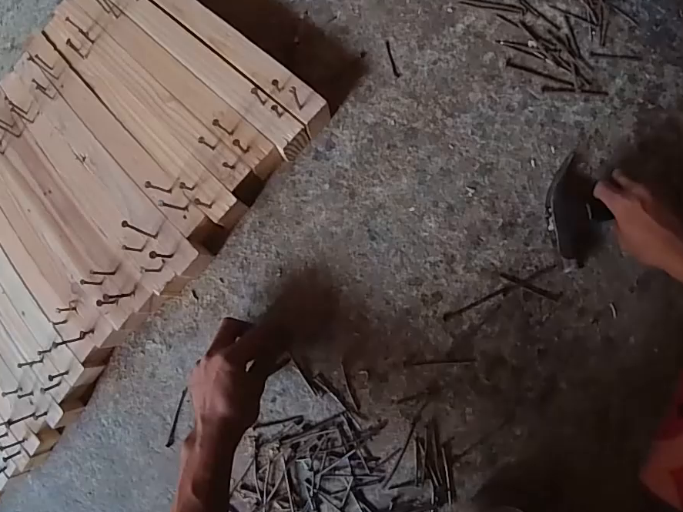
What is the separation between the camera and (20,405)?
49.3 cm

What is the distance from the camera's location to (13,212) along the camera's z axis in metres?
0.52

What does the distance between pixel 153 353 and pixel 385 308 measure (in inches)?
11.17

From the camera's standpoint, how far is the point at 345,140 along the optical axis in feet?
1.75

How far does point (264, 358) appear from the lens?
498mm

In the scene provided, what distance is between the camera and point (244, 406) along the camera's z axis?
0.45 metres

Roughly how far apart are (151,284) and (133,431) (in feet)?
0.68

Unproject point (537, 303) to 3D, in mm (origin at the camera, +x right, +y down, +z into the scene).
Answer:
(216, 56, 494)

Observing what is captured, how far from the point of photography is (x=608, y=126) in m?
0.51

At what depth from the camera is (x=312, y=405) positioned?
51.3 cm

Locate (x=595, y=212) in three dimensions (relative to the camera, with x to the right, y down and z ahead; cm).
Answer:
(29.0, -4.5, 48.7)

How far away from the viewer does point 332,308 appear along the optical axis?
20.47 inches

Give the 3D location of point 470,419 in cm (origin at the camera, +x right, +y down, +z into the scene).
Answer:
(14.2, 18.5, 49.4)

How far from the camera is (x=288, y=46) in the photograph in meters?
0.55

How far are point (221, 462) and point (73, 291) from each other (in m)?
0.27

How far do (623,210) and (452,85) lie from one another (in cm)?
24.9

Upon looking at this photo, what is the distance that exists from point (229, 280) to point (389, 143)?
242mm

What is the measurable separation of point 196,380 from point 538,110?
49.0cm
